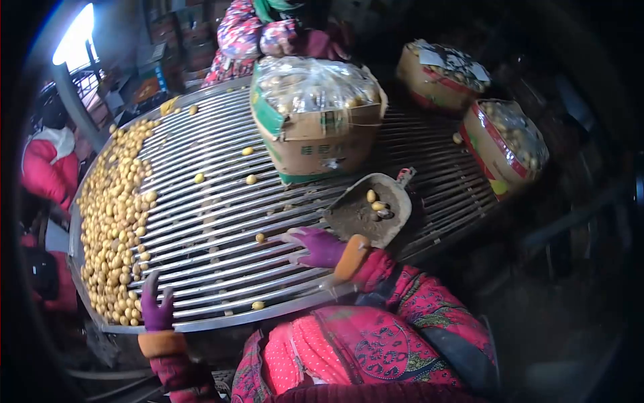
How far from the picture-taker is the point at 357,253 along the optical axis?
380 millimetres

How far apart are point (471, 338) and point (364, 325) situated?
13.9 cm

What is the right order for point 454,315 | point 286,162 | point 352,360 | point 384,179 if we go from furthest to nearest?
point 384,179, point 286,162, point 454,315, point 352,360

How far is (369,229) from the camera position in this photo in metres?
0.594

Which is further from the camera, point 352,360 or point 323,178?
point 323,178

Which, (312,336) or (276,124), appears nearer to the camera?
(312,336)

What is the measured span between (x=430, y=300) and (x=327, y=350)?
180mm

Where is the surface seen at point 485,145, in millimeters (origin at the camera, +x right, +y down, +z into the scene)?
(645, -250, 669)

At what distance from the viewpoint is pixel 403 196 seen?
0.596 meters

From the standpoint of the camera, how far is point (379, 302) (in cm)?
38.8

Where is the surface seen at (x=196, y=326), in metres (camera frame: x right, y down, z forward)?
(-0.349, 0.313, 0.377)

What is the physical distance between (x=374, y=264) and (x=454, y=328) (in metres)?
0.210

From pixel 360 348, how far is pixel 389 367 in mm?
49

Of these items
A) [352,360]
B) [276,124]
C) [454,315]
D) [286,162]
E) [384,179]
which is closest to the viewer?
[352,360]

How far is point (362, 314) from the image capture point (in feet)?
0.882

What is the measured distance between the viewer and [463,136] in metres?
0.842

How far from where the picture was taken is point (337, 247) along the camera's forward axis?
0.408m

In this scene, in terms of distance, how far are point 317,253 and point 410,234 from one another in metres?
0.394

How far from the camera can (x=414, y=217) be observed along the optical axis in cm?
66.9

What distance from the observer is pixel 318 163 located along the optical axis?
21.34 inches

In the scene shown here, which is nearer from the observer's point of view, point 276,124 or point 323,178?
point 276,124

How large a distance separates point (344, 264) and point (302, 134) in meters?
0.297

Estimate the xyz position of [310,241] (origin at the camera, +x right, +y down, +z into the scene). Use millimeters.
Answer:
(-45, 74, 416)
